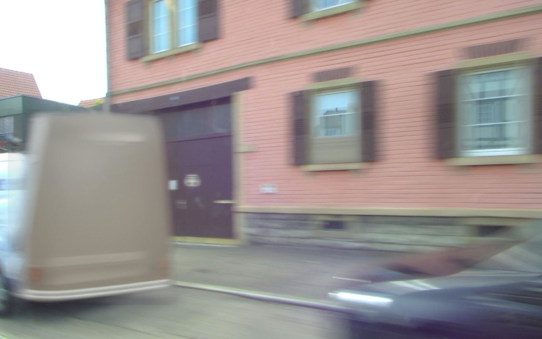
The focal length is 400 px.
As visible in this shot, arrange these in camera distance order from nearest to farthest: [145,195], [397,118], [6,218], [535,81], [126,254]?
[6,218] < [126,254] < [145,195] < [535,81] < [397,118]

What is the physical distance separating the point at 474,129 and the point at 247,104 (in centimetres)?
479

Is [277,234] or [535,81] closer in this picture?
[535,81]

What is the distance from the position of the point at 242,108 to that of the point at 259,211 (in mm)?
2382

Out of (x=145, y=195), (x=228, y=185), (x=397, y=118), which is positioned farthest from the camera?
(x=228, y=185)

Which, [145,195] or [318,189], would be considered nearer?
[145,195]

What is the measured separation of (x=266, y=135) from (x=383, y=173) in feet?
9.04

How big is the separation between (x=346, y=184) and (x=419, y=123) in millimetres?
1780

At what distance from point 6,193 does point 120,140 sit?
7014mm

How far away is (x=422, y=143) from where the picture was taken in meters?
7.64

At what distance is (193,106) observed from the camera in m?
10.5

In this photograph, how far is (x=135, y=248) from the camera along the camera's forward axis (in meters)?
5.51

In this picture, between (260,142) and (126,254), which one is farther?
(260,142)

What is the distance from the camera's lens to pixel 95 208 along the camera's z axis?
4980 mm

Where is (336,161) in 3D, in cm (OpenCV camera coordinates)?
(140, -16, 860)

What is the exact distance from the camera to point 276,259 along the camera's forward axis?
742 centimetres

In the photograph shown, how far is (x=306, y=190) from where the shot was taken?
8.73m

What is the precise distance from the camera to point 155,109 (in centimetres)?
1106

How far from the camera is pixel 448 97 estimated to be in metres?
7.41

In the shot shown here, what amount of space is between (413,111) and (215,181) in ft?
16.3

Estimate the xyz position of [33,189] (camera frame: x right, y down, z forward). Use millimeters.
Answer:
(-2745, 226, 4517)

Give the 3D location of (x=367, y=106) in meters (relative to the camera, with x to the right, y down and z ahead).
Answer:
(1.92, -1.19, 8.11)

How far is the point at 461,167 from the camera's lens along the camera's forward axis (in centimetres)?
728
